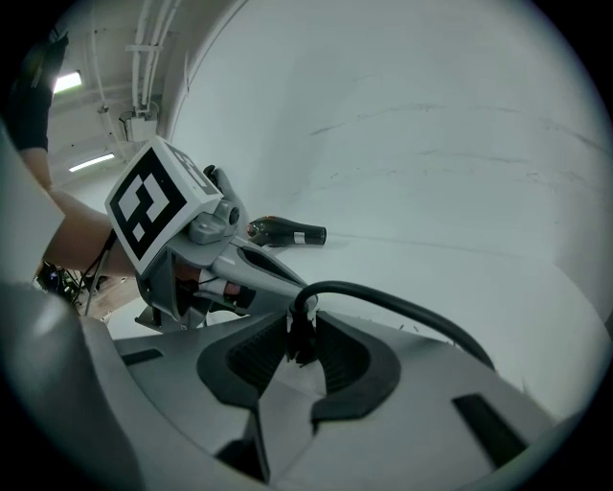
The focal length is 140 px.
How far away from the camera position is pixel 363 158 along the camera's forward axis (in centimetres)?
30.9

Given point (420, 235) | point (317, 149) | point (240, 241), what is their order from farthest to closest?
point (317, 149)
point (420, 235)
point (240, 241)

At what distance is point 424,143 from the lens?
217 millimetres

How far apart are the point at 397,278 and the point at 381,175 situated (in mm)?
235

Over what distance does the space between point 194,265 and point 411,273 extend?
0.923 feet

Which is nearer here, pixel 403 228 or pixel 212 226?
pixel 212 226

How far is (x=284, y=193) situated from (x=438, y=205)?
0.452 metres

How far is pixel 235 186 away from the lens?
688 millimetres

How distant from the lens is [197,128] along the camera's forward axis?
2.567 feet

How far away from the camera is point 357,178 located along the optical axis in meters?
0.337

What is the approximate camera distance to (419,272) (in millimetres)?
209

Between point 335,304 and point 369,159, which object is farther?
point 369,159

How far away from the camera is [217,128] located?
24.33 inches

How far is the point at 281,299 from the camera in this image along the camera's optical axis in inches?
4.40

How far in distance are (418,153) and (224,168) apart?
866 mm

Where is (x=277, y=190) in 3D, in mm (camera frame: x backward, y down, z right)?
(-516, -195, -107)

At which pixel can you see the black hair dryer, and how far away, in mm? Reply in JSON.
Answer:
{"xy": [287, 232], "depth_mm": 365}

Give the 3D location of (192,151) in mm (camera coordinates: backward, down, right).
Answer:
(-960, -800, -997)
